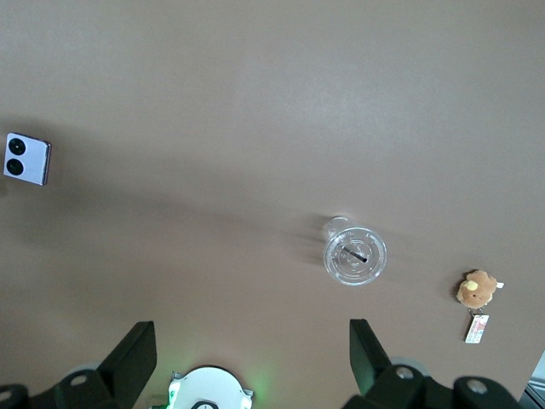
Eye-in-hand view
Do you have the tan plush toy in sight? yes
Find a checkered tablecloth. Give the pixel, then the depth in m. I can't spot any checkered tablecloth.
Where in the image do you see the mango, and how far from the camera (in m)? This photo doesn't show any mango.
